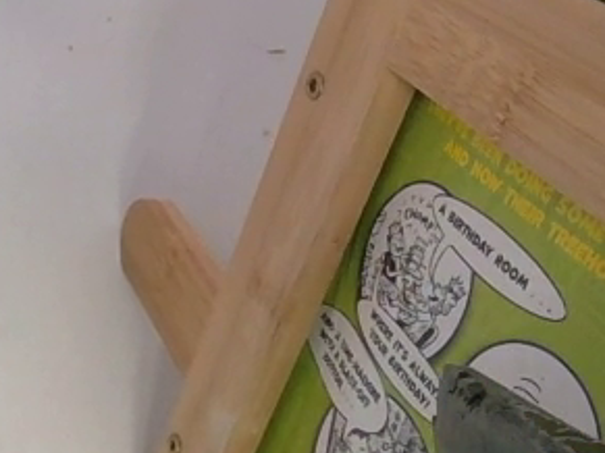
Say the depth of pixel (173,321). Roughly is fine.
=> Approx. 0.28 m
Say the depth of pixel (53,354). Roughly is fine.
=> Approx. 0.29 m
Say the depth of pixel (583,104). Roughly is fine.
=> Approx. 0.16 m
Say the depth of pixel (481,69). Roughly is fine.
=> Approx. 0.18 m
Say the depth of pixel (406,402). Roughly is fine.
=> Approx. 0.20 m
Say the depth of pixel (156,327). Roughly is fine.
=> Approx. 0.29 m
